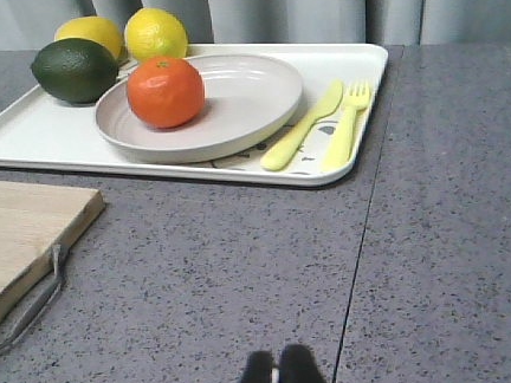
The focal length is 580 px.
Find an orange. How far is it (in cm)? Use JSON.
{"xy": [165, 92], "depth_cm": 52.3}
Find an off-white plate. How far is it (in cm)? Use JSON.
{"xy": [245, 99], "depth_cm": 58.6}
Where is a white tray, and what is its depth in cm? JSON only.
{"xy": [32, 136], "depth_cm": 58.1}
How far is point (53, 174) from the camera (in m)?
0.525
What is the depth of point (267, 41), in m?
0.739
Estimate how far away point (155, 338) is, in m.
0.355
